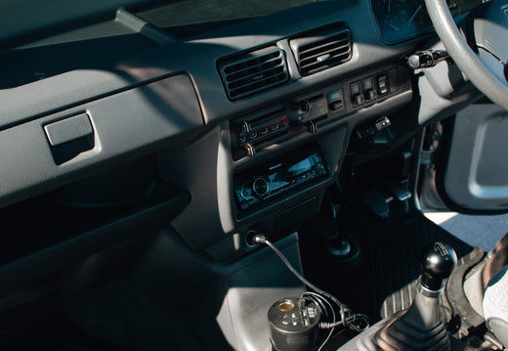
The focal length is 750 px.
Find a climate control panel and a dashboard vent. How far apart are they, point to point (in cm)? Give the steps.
Climate control panel: at (316, 109), depth ≈ 140.0 cm
Dashboard vent: at (254, 72), depth ≈ 129.1 cm
Difference across the image ≈ 12.6 cm
Depth difference = 140.0 - 129.1 = 10.9 cm
Straight-line distance = √(difference across the image² + depth difference²) = √(12.6² + 10.9²) = 16.7 cm
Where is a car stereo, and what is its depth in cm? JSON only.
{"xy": [276, 178], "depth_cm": 145.5}
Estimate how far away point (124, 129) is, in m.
1.199
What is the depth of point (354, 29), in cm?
137.8
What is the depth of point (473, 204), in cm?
192.6
